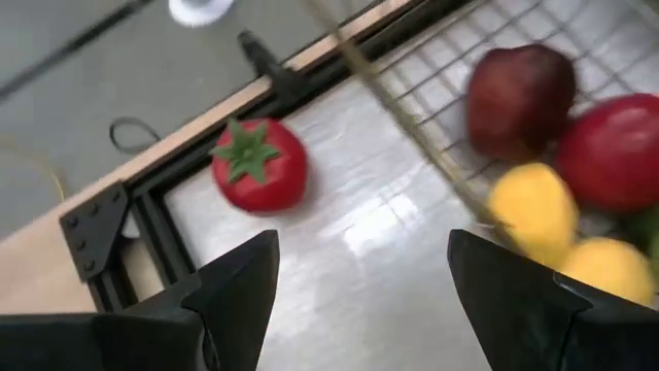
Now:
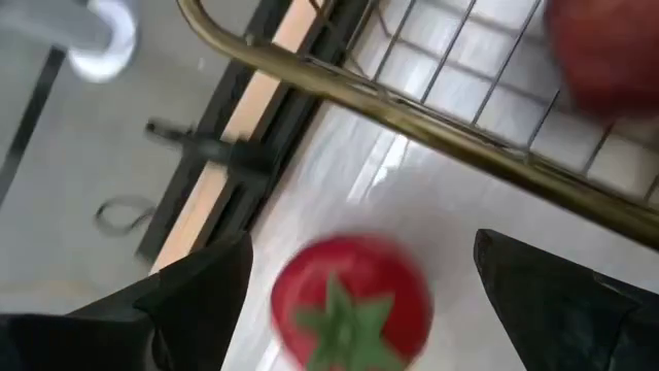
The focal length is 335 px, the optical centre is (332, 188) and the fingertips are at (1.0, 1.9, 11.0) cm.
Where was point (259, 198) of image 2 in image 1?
[283, 108]
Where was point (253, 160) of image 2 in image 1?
[292, 83]
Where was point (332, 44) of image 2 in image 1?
[372, 43]
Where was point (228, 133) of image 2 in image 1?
[286, 63]
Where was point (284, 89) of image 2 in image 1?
[336, 50]
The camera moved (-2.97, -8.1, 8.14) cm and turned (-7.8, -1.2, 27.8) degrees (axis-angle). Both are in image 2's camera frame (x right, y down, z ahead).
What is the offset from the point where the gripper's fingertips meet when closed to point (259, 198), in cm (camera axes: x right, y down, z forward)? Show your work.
Same point in image 1: (283, 108)
Lens distortion: small
Corrected for the turn = (283, 108) rotated by (7.8, 1.2, -27.8) degrees = (244, 92)
Disparity in y = 92 - 198 = -106 px
Pixels from centre = 92 - 188 = -96 px
Depth = (focal length * move down - pixels from centre * move ahead) / disparity = (335 * (-8.1) - (-96) * 8.14) / (-106) = (-2713.5 - (-781.44)) / (-106) = -1932.06 / (-106) = 18.2 cm
Right of the camera = (x - centre x) * depth / focal length = (259 - 332) * 18.2 / 335 = -4.0 cm
Down from the camera = (y - centre y) * depth / focal length = (198 - 188) * 18.2 / 335 = 0.5 cm
From the fingertips = (right, down, depth) - fingertips = (-4.0, 0.5, 18.2) - (1.0, 1.9, 11.0) = (-5.0, -1.4, 7.2) cm
Between the fingers? no
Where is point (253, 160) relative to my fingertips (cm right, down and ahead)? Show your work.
Same point in image 1: (292, 83)
Lens distortion: small
Corrected for the turn = (292, 83) rotated by (7.8, 1.2, -27.8) degrees = (240, 64)
Disparity in y = 64 - 160 = -96 px
Pixels from centre = 64 - 188 = -124 px
Depth = (focal length * move down - pixels from centre * move ahead) / disparity = (335 * (-8.1) - (-124) * 8.14) / (-96) = (-2713.5 - (-1009.36)) / (-96) = -1704.14 / (-96) = 17.8 cm
Right of the camera = (x - centre x) * depth / focal length = (253 - 332) * 17.8 / 335 = -4.2 cm
Down from the camera = (y - centre y) * depth / focal length = (160 - 188) * 17.8 / 335 = -1.5 cm
From the fingertips = (right, down, depth) - fingertips = (-4.2, -1.5, 17.8) - (1.0, 1.9, 11.0) = (-5.2, -3.4, 6.8) cm
Between the fingers? no
